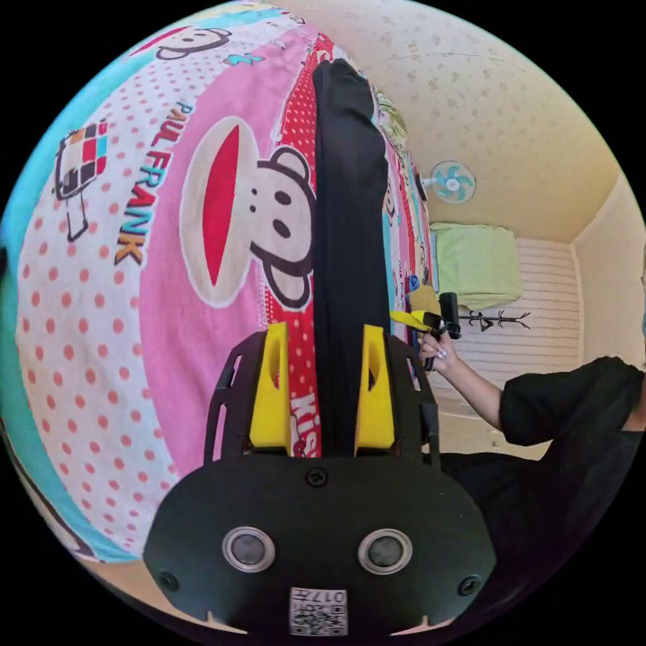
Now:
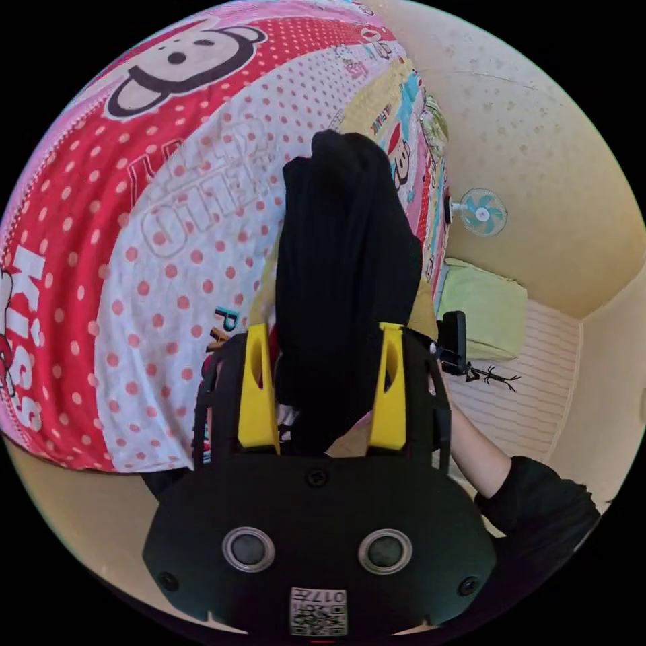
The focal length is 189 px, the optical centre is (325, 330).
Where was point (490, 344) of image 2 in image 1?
[493, 292]
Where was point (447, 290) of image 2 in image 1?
[441, 254]
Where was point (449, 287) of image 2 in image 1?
[441, 251]
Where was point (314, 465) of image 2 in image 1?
on the gripper
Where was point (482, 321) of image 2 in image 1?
[480, 273]
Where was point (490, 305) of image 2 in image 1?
[484, 255]
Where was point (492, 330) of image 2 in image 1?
[492, 279]
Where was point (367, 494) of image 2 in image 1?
on the gripper
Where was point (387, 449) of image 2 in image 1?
on the gripper
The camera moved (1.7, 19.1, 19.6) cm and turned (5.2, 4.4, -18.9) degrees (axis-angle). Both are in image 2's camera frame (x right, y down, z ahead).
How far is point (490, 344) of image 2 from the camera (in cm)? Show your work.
In image 1: (493, 292)
Lens distortion: too large to triangulate
Estimated depth ≈ 158.3 cm
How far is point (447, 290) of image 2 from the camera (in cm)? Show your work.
In image 1: (441, 254)
Lens distortion: too large to triangulate
Estimated depth ≈ 186.6 cm
